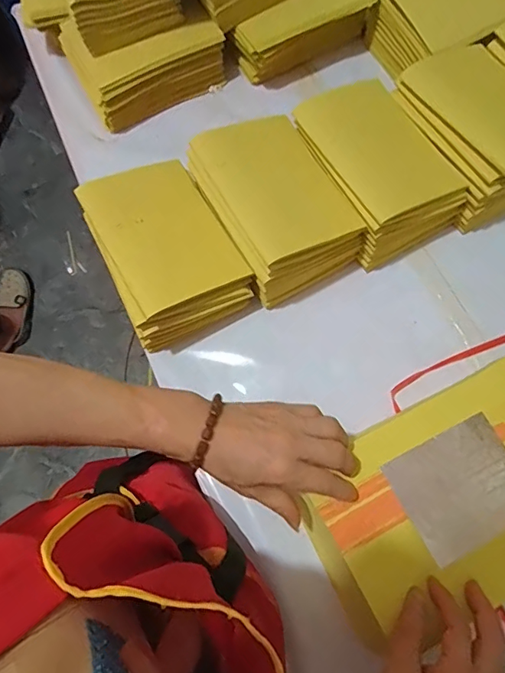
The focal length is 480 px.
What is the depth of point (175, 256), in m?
0.445
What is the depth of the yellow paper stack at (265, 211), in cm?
49.1
